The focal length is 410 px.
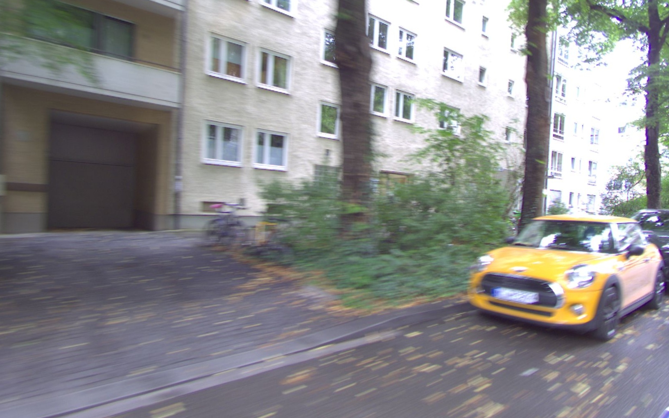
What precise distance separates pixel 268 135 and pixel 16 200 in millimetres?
7442

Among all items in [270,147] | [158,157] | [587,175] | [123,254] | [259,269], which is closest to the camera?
[259,269]

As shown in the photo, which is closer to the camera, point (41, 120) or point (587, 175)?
point (41, 120)

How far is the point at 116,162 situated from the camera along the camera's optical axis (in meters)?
14.9

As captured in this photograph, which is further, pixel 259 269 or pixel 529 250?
pixel 259 269

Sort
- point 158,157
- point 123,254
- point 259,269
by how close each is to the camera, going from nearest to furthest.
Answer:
point 259,269
point 123,254
point 158,157

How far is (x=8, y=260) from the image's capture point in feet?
24.3

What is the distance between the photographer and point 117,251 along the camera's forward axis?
353 inches

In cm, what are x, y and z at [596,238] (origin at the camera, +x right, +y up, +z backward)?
(460, -50, -693)

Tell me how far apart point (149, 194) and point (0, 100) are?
436 cm

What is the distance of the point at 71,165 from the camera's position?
46.6 feet

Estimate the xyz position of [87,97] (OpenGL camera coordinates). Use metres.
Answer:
(-6.81, 2.96, -11.55)

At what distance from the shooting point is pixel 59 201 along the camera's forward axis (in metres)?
14.0

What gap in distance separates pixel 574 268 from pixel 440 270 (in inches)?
98.1

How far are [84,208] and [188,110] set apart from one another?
518cm

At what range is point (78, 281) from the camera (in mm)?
6303

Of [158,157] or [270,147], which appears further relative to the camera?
[270,147]

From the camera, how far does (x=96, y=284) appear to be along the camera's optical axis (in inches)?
242

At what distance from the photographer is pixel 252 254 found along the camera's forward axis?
27.5 ft

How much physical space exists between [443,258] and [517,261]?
1.80m

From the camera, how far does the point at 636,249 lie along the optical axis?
520 cm

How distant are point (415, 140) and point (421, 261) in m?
13.3

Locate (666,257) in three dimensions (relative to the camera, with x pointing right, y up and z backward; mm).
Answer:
(6044, -848, -7138)
